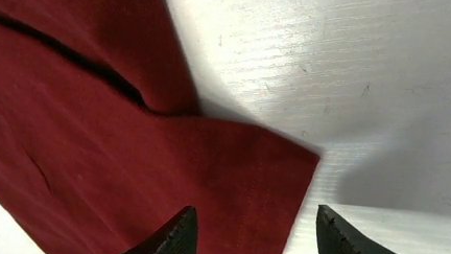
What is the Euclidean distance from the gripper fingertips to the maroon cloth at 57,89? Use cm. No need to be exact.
10 cm

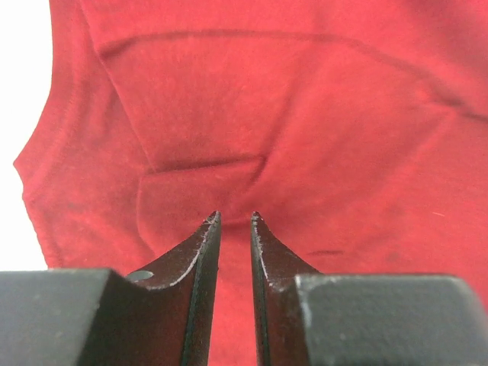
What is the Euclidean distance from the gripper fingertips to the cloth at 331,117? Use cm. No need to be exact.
9 cm

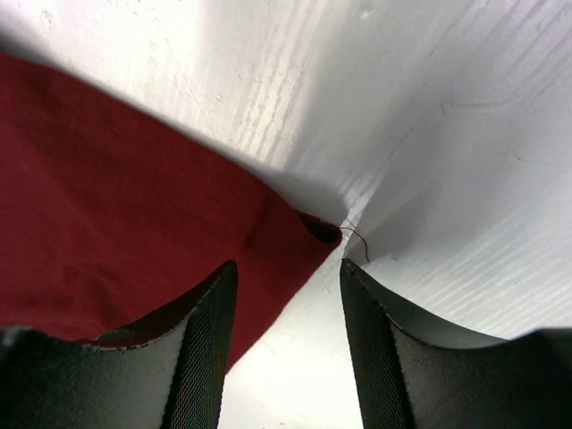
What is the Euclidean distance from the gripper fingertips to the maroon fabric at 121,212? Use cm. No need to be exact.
8 cm

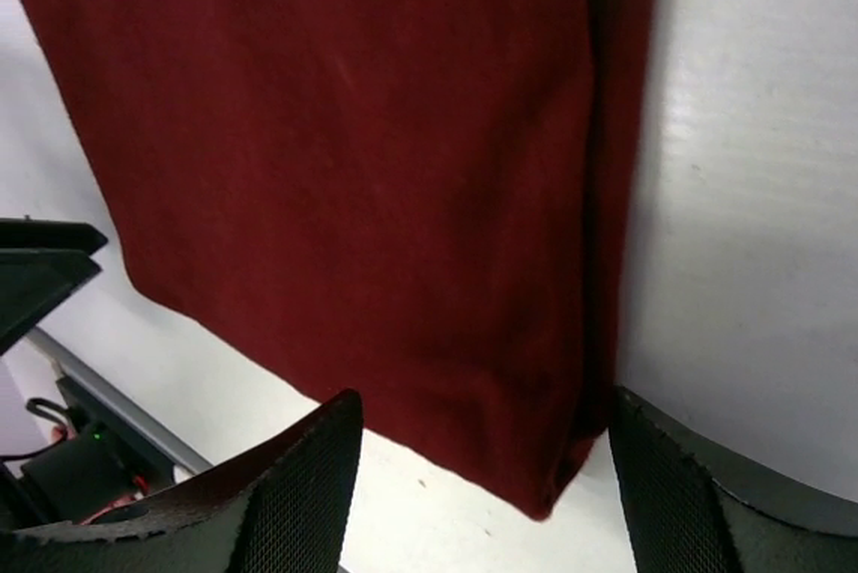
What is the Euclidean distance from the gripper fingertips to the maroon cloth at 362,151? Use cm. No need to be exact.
7 cm

